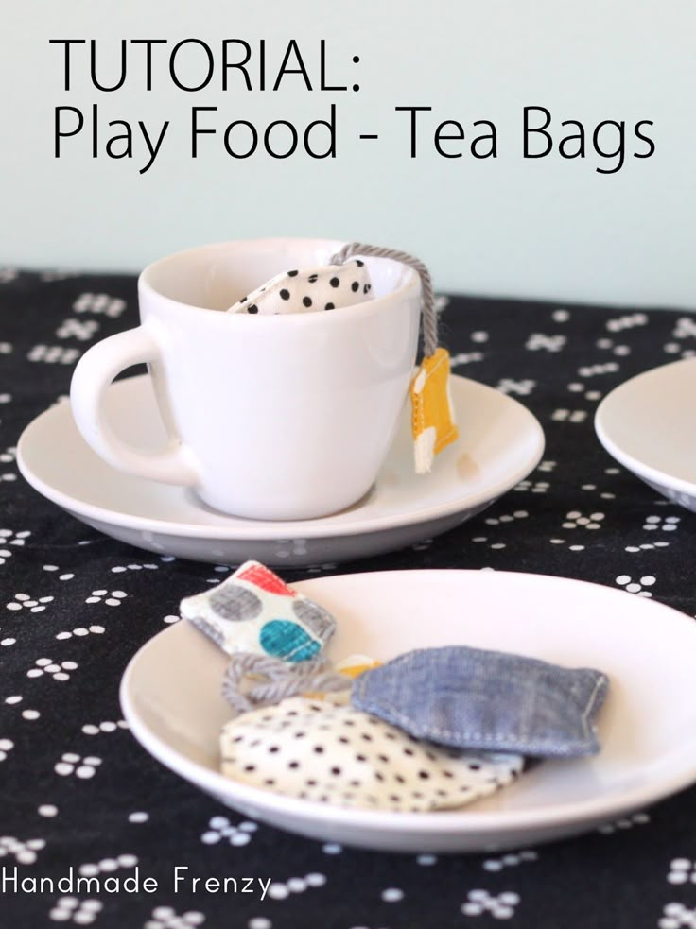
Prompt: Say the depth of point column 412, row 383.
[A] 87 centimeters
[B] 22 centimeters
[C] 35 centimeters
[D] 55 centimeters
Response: D

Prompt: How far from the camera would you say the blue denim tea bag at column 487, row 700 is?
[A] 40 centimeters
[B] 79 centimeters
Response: A

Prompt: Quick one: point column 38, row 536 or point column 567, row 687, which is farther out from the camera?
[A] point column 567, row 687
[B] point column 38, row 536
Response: B

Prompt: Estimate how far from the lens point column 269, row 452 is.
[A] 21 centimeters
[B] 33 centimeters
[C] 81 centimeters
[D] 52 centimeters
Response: D

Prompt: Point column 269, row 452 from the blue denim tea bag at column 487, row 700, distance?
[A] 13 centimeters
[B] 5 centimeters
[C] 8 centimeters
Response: A

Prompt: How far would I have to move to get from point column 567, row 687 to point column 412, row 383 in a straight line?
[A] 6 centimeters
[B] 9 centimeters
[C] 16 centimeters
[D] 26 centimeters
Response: C

